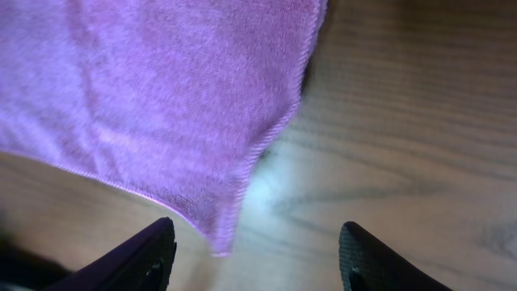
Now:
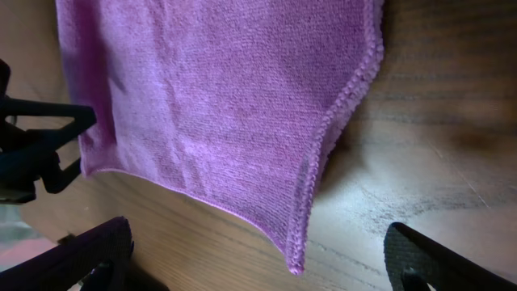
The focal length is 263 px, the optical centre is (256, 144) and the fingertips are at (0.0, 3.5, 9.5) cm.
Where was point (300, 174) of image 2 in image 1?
[225, 176]
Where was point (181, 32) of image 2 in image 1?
[108, 21]
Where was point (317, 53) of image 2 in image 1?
[250, 85]
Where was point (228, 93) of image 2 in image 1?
[160, 96]
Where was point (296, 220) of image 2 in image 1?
[228, 218]
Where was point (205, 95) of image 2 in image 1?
[132, 92]
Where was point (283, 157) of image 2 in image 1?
[208, 158]
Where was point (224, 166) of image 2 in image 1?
[146, 158]
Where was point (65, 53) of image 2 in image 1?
out of view
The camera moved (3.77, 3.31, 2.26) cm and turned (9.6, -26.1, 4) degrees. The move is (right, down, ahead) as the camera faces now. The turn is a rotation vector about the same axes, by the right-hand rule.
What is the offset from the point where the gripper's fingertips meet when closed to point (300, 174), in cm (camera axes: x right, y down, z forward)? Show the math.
Same point in image 1: (225, 176)
Lens distortion: small
Without the rotation = (225, 176) rotated by (-9.6, 26.1, -4) degrees = (354, 224)
Disparity in x = 354 - 300 = 54 px
Pixels from centre = 354 - 256 = 98 px
Depth = (focal length * move right - pixels from centre * move ahead) / disparity = (263 * 3.77 - 98 * 2.26) / 54 = (991.51 - 221.48) / 54 = 770.03 / 54 = 14.3 cm
Right of the camera = (x - centre x) * depth / focal length = (300 - 256) * 14.3 / 263 = 2.4 cm
Down from the camera = (y - centre y) * depth / focal length = (174 - 144) * 14.3 / 263 = 1.6 cm
From the fingertips = (right, down, depth) - fingertips = (2.4, 1.6, 14.3) - (0.0, 3.5, 9.5) = (2.4, -1.9, 4.8) cm
If I closed now, would that point be between the fingertips? no
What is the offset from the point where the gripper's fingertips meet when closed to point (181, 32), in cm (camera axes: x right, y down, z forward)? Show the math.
Same point in image 1: (108, 21)
Lens distortion: small
Without the rotation = (108, 21) rotated by (-9.6, 26.1, -4) degrees = (240, 88)
Disparity in x = 240 - 181 = 59 px
Pixels from centre = 240 - 256 = -16 px
Depth = (focal length * move right - pixels from centre * move ahead) / disparity = (263 * 3.77 - (-16) * 2.26) / 59 = (991.51 - (-36.16)) / 59 = 1027.67 / 59 = 17.4 cm
Right of the camera = (x - centre x) * depth / focal length = (181 - 256) * 17.4 / 263 = -5.0 cm
Down from the camera = (y - centre y) * depth / focal length = (32 - 144) * 17.4 / 263 = -7.4 cm
From the fingertips = (right, down, depth) - fingertips = (-5.0, -7.4, 17.4) - (0.0, 3.5, 9.5) = (-5.0, -10.9, 7.9) cm
If I closed now, would that point be between the fingertips? no
